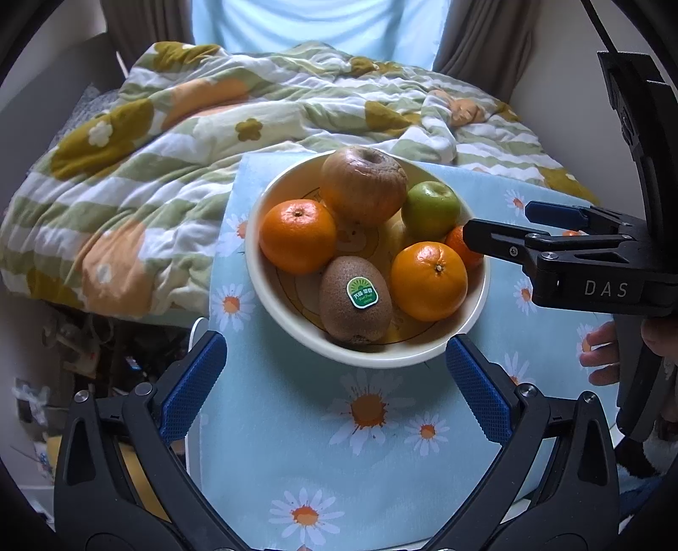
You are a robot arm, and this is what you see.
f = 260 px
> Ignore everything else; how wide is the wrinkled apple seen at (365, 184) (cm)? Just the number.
6.9
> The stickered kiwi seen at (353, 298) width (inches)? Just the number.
1.8
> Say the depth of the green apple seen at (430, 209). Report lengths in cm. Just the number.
19.5
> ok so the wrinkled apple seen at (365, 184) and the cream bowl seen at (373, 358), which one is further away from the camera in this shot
wrinkled apple
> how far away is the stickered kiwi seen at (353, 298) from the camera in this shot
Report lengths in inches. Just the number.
6.2
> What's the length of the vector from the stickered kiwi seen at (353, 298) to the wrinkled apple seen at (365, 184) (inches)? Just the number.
3.1
